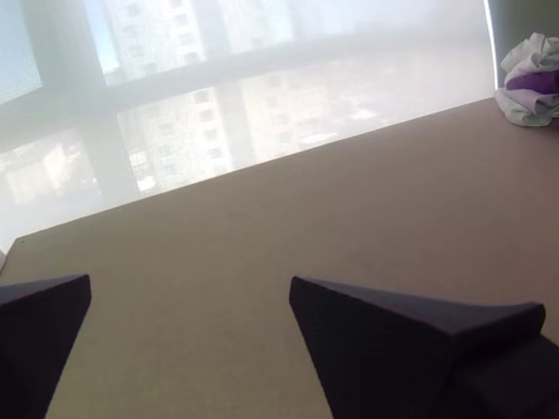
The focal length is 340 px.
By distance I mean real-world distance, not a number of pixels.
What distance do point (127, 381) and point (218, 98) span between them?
2.008 ft

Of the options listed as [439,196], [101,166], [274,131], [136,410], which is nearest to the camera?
[136,410]

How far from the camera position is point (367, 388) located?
72mm

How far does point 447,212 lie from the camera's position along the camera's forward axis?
1.124 feet

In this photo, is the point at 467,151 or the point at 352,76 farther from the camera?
the point at 352,76

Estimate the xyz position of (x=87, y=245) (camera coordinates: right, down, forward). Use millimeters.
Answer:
(-233, 47, 373)

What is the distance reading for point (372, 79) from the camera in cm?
83.7

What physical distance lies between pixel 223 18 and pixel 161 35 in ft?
0.448

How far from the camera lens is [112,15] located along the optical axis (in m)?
0.534

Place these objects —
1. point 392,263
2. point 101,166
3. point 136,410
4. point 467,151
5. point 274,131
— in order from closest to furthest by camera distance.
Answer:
1. point 136,410
2. point 392,263
3. point 467,151
4. point 101,166
5. point 274,131

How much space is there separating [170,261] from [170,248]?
0.025m

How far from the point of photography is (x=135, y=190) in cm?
69.9

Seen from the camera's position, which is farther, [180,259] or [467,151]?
[467,151]

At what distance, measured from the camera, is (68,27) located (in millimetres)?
504

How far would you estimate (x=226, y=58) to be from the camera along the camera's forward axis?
0.666m

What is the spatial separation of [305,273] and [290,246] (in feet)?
0.149

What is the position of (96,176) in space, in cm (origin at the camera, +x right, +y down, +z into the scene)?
(-38.5, -7.1, 65.1)

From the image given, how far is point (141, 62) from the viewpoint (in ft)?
1.959

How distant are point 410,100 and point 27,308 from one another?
1025 mm

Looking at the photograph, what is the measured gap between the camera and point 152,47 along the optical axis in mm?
594

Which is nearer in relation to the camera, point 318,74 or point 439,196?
point 439,196

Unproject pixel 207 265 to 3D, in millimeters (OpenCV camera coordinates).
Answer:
(-68, 54, 319)

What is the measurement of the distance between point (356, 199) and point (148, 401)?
0.304m
